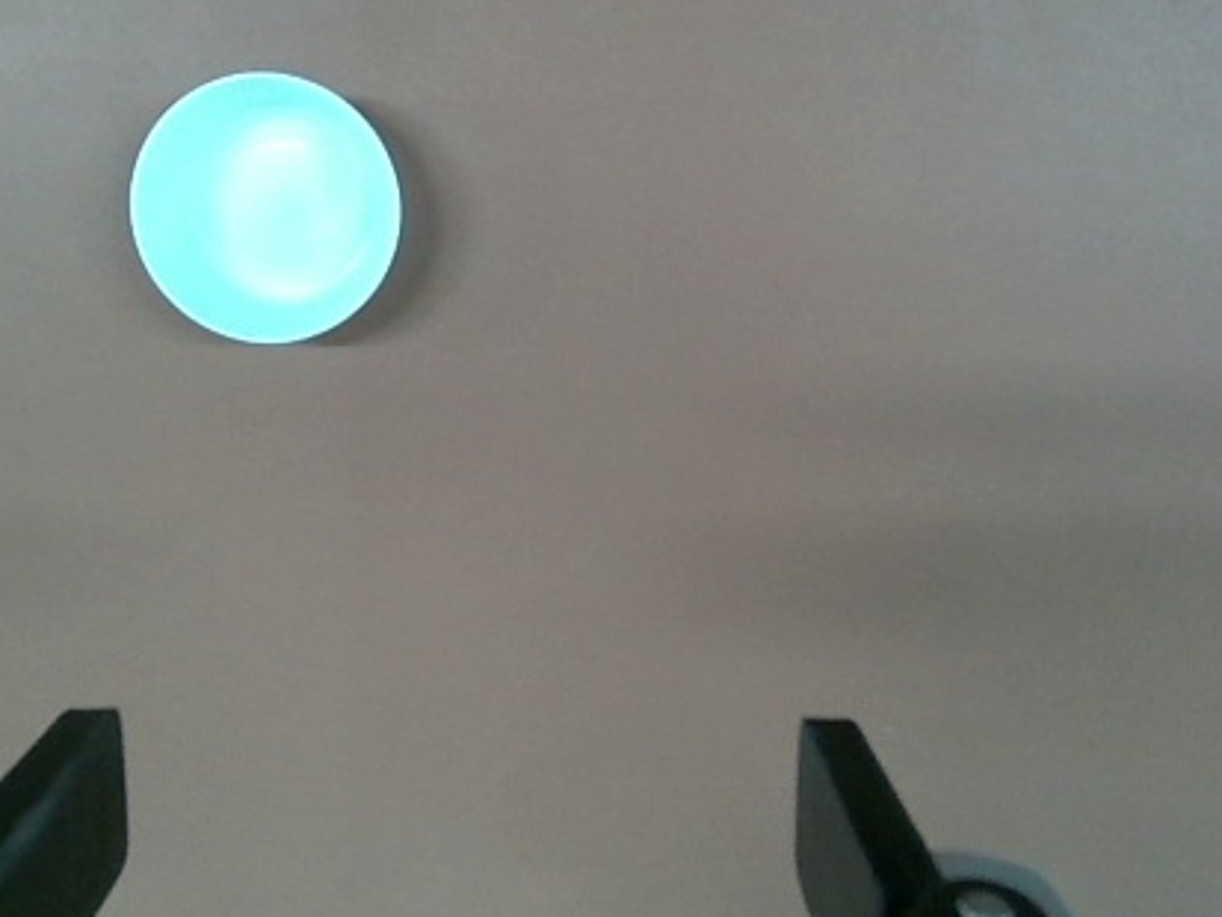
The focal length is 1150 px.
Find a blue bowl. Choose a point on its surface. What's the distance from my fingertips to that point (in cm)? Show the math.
Where the fingertips would meet: at (473, 741), depth ~ 16.4 cm
Blue bowl: at (267, 202), depth ~ 54.8 cm
Ahead = object depth - fingertip depth = 54.8 - 16.4 = 38.4 cm
Right of the fingertips ~ -12.4 cm
Down from the fingertips ~ -11.8 cm
Distance = sqrt(ahead**2 + right**2 + down**2) = sqrt(38.4**2 + (-12.4)**2 + (-11.8)**2) = 42.0 cm
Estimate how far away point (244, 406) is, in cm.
56.6
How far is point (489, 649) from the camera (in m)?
0.584
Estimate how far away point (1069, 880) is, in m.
0.603
